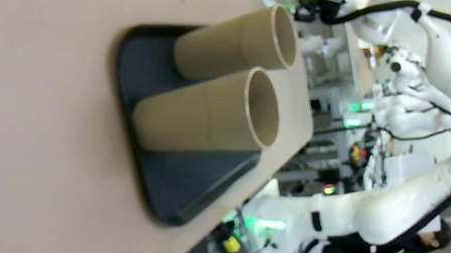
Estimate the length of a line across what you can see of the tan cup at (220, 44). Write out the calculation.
Real size ≈ 17.0 cm
Endpoints: (174, 51), (295, 34)
Size in the image = √((295 − 174)² + (51 − 34)²) = 122 px
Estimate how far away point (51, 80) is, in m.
0.317
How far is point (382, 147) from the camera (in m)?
2.684
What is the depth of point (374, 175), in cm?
250.2
